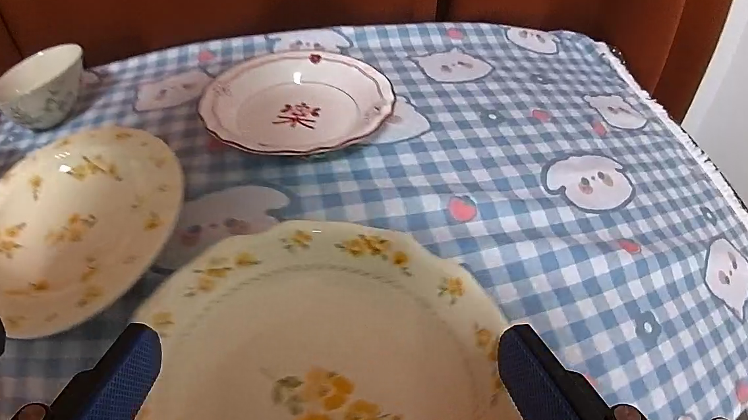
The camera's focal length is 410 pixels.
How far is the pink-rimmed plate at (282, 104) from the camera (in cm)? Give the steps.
Real span ≈ 17.7 cm
Edge pixels: (199, 103), (393, 103)
Span in the image = 393 − 199 = 194 px
Depth = focal length × real span ÷ span in the image = 410 × 17.7 ÷ 194 = 37.4 cm
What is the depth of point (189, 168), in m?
0.340
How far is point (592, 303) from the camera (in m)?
0.249
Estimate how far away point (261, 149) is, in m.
0.306
